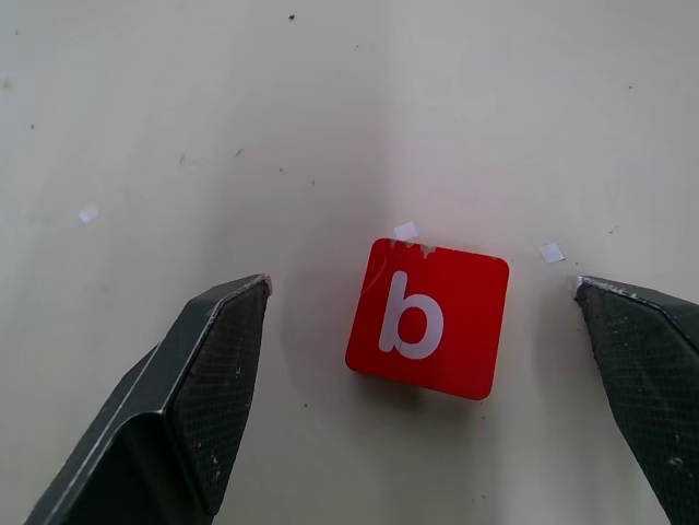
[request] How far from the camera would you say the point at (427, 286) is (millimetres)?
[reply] Close to 90 millimetres.
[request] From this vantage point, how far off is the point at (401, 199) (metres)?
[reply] About 0.111 metres from the camera.
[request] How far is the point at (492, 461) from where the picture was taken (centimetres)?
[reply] 8.9 centimetres.
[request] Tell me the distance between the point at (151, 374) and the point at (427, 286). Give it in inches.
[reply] About 2.1 inches.
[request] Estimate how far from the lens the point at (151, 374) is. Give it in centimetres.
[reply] The depth is 6.3 centimetres.
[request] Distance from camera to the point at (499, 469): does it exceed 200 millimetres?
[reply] No
